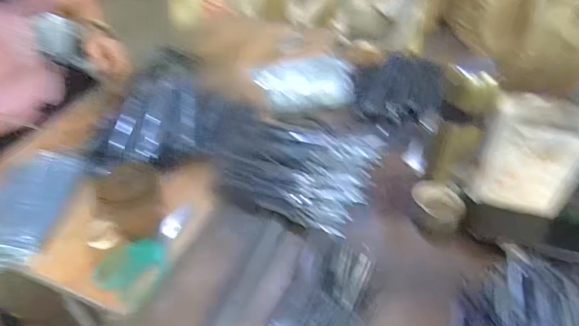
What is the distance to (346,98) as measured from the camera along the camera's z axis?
2.685 feet

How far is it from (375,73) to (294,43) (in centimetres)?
27.2

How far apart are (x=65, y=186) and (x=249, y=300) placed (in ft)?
1.39

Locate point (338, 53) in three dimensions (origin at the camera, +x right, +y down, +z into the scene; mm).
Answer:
(131, -294, 1030)

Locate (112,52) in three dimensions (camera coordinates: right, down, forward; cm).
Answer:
(-39.5, -24.7, 85.4)

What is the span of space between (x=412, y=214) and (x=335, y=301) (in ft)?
0.68

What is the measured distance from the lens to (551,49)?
73.64 inches

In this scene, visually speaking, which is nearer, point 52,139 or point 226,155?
point 226,155

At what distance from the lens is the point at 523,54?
2.05m

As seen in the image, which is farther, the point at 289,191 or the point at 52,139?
the point at 52,139

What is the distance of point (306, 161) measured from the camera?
2.150ft

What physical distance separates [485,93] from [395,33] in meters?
0.94

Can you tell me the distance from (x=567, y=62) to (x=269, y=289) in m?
1.98

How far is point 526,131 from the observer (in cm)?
50.8

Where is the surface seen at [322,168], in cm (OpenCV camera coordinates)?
(5.5, 0.9, 64.5)

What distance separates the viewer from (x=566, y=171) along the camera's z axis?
52.1 cm

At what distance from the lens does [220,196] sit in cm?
62.0

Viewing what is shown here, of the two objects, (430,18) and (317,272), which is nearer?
(317,272)

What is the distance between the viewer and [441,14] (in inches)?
98.96

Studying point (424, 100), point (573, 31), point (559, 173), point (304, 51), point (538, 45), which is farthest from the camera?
point (538, 45)

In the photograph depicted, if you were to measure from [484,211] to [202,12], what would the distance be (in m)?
1.31

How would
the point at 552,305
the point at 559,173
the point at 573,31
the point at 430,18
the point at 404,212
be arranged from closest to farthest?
the point at 552,305, the point at 559,173, the point at 404,212, the point at 573,31, the point at 430,18

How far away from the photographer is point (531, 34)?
6.402 feet
